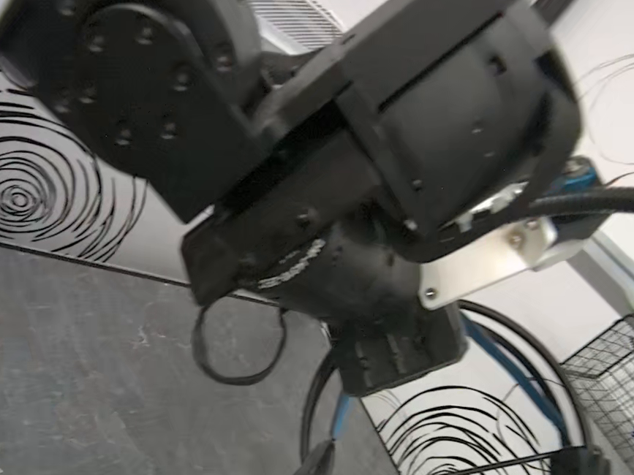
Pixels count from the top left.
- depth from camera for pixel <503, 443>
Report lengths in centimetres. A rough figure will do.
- 70 centimetres
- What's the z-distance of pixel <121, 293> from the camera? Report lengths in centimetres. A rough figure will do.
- 63 centimetres
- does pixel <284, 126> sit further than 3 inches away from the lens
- yes
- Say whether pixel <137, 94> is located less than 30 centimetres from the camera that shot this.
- yes
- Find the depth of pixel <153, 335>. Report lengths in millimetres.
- 610 millimetres
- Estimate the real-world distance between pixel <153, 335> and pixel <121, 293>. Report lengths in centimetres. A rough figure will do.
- 7 centimetres
